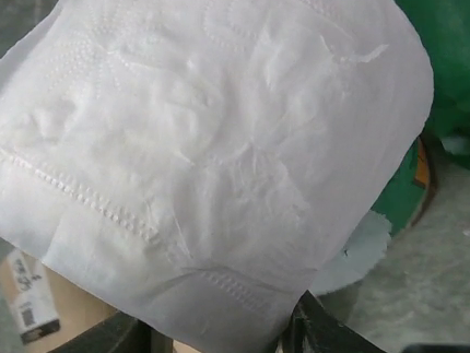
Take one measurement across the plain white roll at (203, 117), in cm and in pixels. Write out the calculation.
Real size ~ 8.2 cm
Edges: (51, 12), (358, 224)
Size in the image = sqrt((358 - 51)**2 + (224 - 12)**2) = 373 px
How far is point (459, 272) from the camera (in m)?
0.289
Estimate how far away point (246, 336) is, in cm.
9.4
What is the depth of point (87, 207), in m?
0.079
